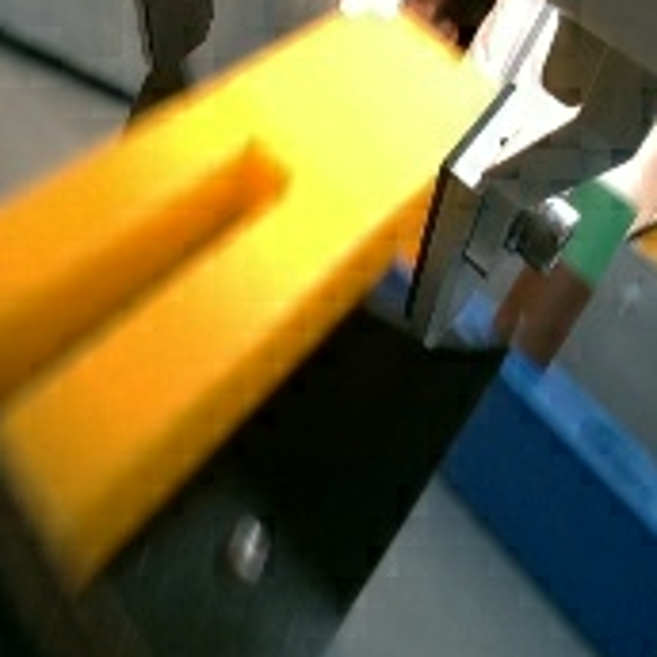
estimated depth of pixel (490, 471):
11.5 in
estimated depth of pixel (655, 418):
20.5 in
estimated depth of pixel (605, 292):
21.4 in
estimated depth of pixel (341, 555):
6.1 in
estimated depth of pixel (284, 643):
5.3 in
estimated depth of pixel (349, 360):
6.1 in
